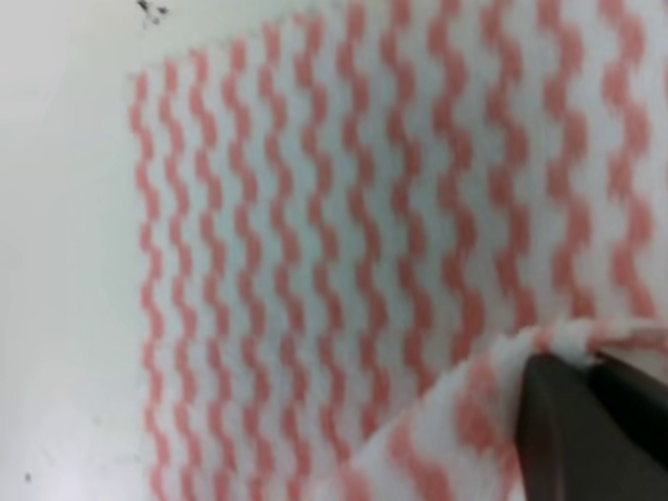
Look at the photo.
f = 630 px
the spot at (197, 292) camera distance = 21.5cm
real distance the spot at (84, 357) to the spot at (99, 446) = 3.4cm
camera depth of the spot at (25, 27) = 26.4cm
